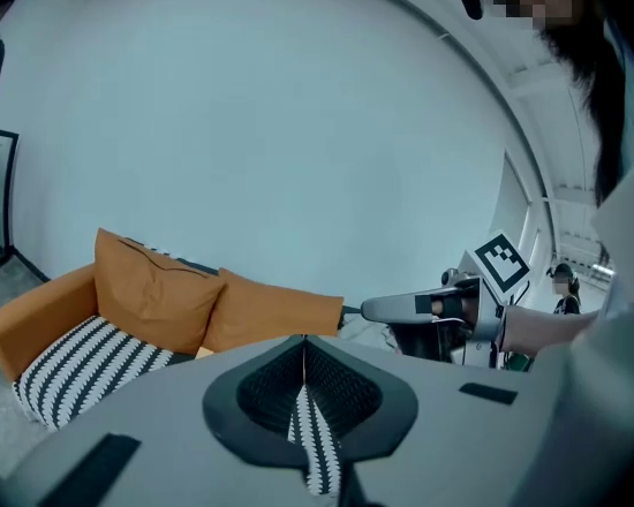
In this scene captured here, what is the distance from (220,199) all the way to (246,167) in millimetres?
176

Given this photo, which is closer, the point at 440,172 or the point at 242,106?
the point at 242,106

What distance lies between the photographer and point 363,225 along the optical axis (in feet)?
2.668

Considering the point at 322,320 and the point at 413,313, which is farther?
the point at 322,320

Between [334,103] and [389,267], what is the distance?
2.762 feet

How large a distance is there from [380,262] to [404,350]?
727 mm

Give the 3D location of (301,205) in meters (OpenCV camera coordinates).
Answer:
(-0.066, -0.209, 0.738)

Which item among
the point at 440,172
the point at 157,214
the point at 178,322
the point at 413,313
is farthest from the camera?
the point at 440,172

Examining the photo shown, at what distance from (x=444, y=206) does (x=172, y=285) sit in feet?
4.326

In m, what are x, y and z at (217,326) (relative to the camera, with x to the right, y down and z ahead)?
(-0.358, 0.269, 0.548)

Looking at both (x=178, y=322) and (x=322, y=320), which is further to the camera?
(x=322, y=320)

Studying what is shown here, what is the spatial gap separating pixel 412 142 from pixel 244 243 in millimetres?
930

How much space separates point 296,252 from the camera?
0.797m

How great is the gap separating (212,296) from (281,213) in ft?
1.427

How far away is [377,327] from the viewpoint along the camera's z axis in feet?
2.710

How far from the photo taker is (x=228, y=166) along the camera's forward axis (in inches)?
24.85

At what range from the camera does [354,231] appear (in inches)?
32.04

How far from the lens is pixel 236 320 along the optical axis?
571mm

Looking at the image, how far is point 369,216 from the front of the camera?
2.633 ft

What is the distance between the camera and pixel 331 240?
31.79 inches

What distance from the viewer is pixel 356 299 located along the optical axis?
93.6 cm

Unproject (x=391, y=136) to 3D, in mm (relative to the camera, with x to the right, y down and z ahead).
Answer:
(352, -538, 690)

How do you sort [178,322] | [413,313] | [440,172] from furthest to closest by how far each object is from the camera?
[440,172] → [178,322] → [413,313]
